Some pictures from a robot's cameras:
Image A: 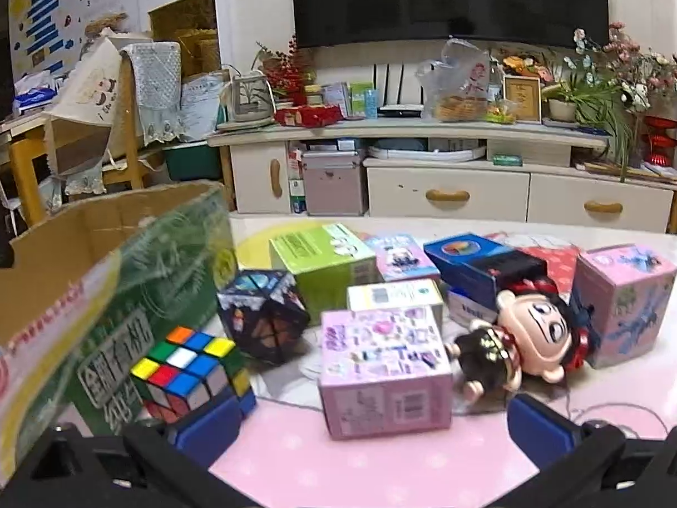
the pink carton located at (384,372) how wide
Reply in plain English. Around 6.5 cm, I'd say.
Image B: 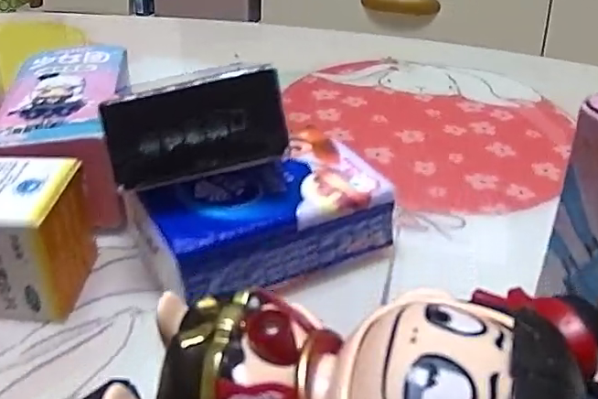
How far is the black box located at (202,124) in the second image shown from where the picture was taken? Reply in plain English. 16.2 cm.
